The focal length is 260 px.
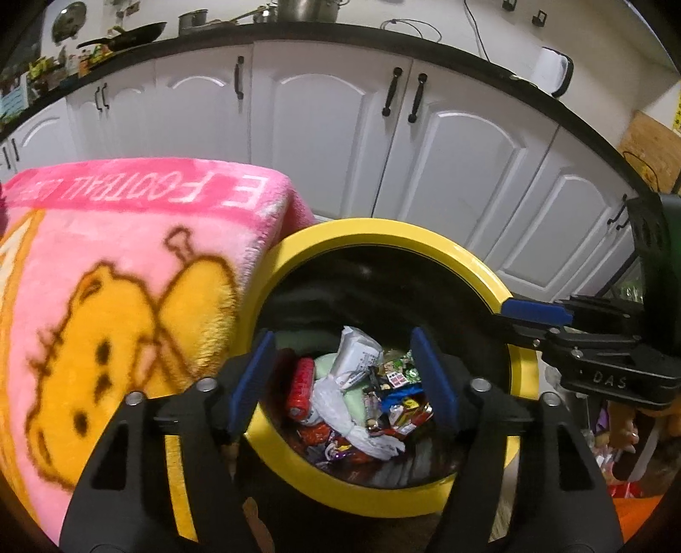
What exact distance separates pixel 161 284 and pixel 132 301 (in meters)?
0.023

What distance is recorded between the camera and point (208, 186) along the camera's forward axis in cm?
20.0

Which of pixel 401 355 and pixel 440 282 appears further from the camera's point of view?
pixel 401 355

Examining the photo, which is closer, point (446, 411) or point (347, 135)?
point (446, 411)

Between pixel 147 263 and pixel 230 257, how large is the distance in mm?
59

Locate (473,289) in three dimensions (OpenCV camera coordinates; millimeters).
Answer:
(143, 21, 257)

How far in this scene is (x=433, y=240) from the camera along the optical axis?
0.273 metres

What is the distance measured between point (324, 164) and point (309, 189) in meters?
0.098

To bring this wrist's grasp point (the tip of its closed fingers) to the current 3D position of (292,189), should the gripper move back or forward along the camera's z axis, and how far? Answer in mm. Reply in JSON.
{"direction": "forward", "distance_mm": 117}

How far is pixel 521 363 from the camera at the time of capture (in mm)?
185

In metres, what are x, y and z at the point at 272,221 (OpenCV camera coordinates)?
(-0.054, -0.039, 0.203)

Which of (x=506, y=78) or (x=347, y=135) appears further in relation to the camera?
(x=347, y=135)

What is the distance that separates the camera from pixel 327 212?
79.1 centimetres

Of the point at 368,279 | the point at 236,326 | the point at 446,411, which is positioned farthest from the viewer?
the point at 368,279

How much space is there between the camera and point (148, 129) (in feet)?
2.177

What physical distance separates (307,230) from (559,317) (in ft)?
0.749

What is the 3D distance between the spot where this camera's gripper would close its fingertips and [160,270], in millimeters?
117

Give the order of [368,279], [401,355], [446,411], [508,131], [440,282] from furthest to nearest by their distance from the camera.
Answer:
1. [508,131]
2. [401,355]
3. [368,279]
4. [440,282]
5. [446,411]

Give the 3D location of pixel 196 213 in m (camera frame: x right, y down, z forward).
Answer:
(-0.109, -0.043, 0.174)

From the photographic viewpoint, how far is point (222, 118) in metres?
0.612

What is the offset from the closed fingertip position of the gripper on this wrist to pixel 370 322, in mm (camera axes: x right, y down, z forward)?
(43, 39, 231)

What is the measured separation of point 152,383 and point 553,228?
911 millimetres

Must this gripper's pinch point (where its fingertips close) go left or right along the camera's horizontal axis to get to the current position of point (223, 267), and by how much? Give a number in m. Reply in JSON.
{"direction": "left", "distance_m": 0.071}

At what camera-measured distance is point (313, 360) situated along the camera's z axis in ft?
1.200

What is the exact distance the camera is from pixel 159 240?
15.1cm

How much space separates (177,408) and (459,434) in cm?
8.8

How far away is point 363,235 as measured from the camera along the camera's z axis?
0.268 metres
